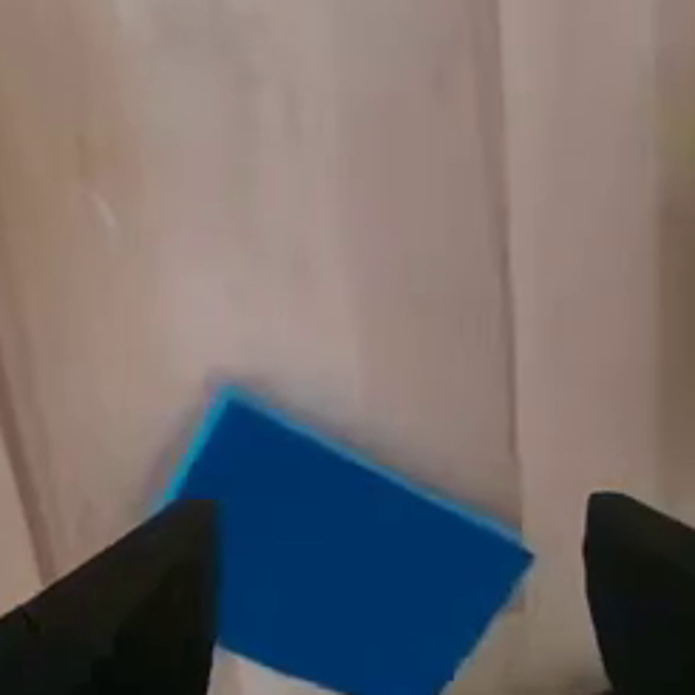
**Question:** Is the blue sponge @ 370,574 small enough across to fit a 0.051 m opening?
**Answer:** No.

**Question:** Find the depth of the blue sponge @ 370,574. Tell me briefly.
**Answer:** The blue sponge @ 370,574 has a depth from the camera of 10.3 in.

